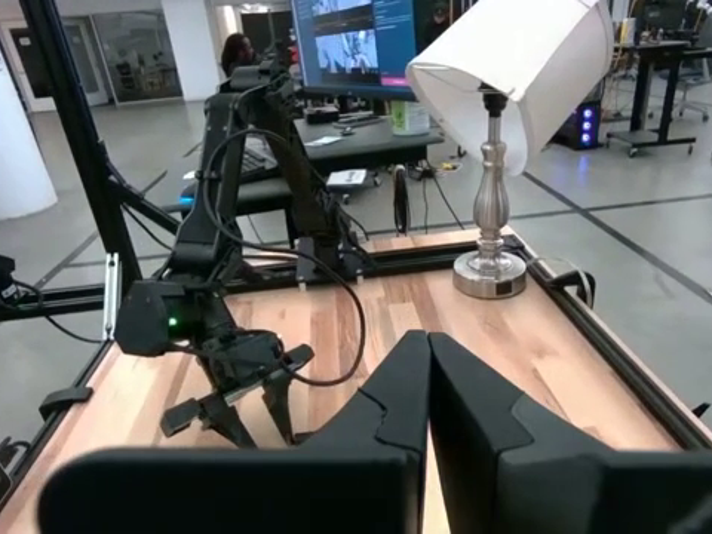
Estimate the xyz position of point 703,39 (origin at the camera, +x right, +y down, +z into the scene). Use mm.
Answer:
(3338, -2184, 4376)

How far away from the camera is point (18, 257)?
3351 millimetres

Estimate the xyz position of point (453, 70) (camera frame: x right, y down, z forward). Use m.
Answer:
(0.146, -0.293, 0.706)

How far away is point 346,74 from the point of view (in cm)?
137.6

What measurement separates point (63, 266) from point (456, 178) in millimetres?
2977

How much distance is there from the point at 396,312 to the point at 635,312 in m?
2.055

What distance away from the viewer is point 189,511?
0.119 feet

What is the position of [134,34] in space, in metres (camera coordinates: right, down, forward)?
(-2.420, -2.542, 5.335)

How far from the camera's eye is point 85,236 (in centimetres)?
358.9

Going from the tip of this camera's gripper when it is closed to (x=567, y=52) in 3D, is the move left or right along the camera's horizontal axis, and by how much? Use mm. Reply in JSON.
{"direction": "right", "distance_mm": 254}

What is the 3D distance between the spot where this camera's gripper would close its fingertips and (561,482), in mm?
66

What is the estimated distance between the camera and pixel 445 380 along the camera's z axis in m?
0.082

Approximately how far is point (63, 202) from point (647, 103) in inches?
229.38

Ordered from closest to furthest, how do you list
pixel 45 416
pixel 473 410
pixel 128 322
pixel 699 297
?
pixel 473 410 → pixel 128 322 → pixel 45 416 → pixel 699 297

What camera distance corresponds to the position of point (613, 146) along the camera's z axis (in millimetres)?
5073

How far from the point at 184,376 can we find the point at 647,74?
5.420 m

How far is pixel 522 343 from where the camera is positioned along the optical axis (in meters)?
0.692

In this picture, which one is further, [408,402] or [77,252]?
[77,252]

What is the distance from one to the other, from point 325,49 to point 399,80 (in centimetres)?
38.2

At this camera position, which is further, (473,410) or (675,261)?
(675,261)

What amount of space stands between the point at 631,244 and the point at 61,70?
10.435ft

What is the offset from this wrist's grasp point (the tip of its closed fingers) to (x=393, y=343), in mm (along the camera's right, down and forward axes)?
(42, 97, 615)

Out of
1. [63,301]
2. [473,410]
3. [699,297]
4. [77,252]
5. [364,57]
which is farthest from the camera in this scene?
[77,252]

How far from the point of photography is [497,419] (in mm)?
65

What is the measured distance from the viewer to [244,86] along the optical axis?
638 millimetres

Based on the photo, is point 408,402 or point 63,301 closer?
point 408,402

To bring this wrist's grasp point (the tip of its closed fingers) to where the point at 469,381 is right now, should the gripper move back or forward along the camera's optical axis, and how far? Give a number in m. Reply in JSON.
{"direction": "back", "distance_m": 0.031}
